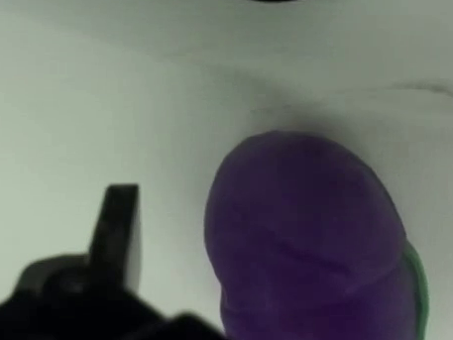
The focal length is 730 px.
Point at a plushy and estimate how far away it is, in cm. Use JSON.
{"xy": [310, 257], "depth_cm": 21.1}
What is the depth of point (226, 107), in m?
0.27
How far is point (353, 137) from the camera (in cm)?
26.8
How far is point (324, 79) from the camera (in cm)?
26.7
